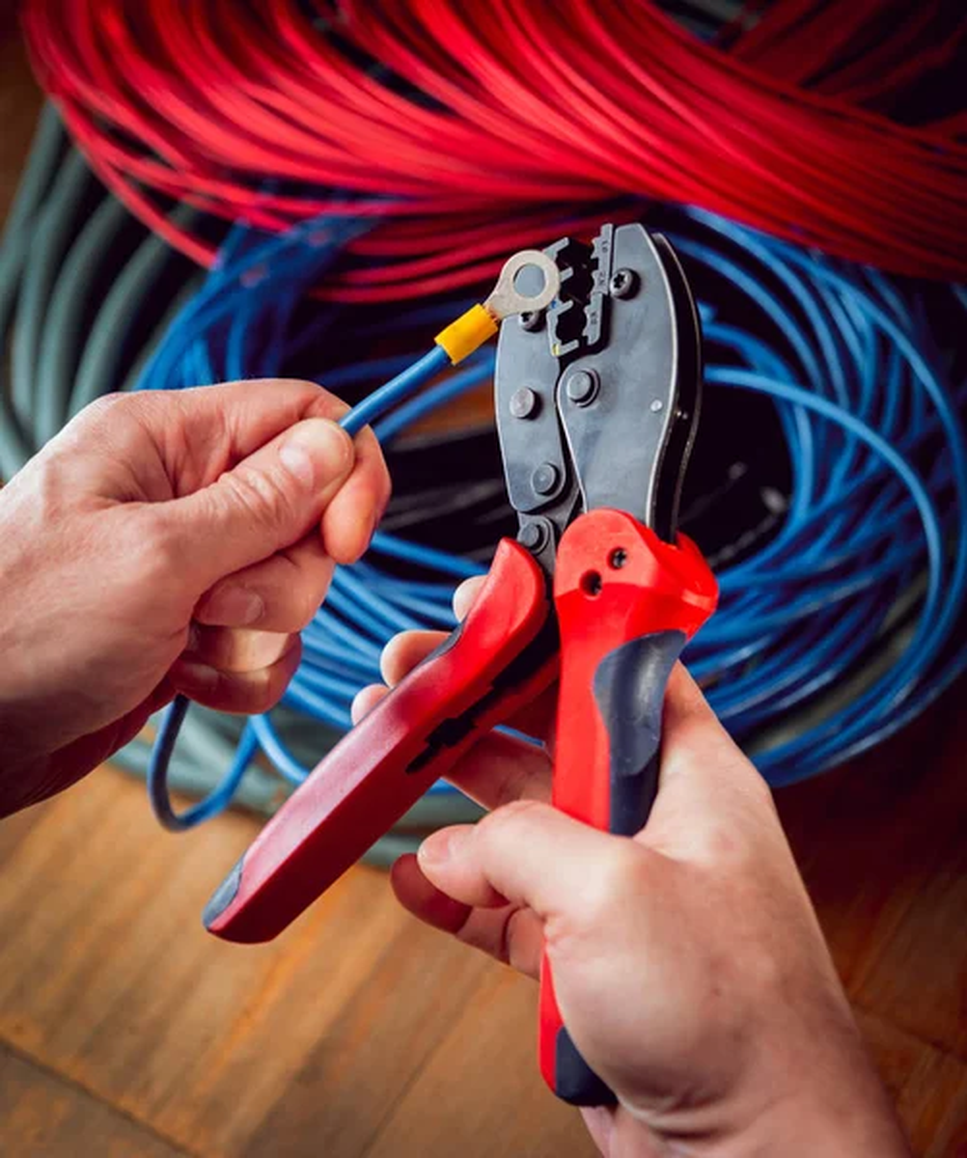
Let me know the depth of the red handle grip at (614, 701).
[a] 39.8 cm [b] 11.2 cm [c] 21.2 cm
a
please estimate depth for the crimping tool
[a] 41.7 cm [b] 19.1 cm
a
how far is the crimping tool at (537, 595) from the red handle grip at (614, 701) in real life
[a] 2.1 cm [b] 3.5 cm
b
The yellow ring terminal at (500, 305) — depth?
[a] 9.2 cm [b] 88.7 cm [c] 19.6 cm [d] 41.6 cm
d
Find the distance between the surface at (736, 792) and the yellow ring terminal at (500, 305).
[a] 8.9 cm [b] 12.8 cm [c] 18.4 cm
b
Say the depth of the surface at (450, 684).
[a] 330.5 cm [b] 166.3 cm [c] 83.7 cm [d] 42.1 cm
d
